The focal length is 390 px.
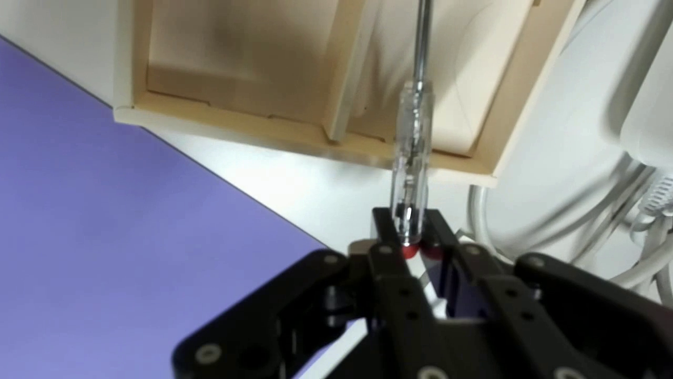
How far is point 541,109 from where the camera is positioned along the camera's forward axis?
0.222 meters

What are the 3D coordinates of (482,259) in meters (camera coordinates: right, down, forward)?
(0.046, 0.022, 0.123)

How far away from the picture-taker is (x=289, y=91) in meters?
0.181

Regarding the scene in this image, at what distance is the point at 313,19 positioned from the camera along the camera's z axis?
0.169m

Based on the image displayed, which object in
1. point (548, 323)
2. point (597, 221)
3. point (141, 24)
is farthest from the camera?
point (597, 221)

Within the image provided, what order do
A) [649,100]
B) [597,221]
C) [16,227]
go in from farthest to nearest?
1. [597,221]
2. [649,100]
3. [16,227]

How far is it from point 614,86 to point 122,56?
256 mm

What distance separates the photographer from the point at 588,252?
26.6cm

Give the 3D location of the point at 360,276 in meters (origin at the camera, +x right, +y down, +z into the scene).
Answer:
(0.007, 0.027, 0.122)

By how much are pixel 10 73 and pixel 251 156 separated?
10.0 cm

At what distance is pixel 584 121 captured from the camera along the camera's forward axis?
0.761 feet

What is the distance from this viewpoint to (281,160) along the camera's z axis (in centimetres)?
19.9

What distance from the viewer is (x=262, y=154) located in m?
0.195

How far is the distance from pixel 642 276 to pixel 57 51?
31.0cm

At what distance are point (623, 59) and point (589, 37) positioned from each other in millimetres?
30

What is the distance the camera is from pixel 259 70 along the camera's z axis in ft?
0.571

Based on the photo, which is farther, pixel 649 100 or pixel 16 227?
pixel 649 100

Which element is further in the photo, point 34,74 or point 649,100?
point 649,100

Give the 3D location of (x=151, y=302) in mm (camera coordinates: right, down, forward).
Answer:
(-105, 62, 217)

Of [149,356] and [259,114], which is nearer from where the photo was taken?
[259,114]

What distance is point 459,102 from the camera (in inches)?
8.01

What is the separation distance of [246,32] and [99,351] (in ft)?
0.646

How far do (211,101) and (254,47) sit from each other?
1.22 inches
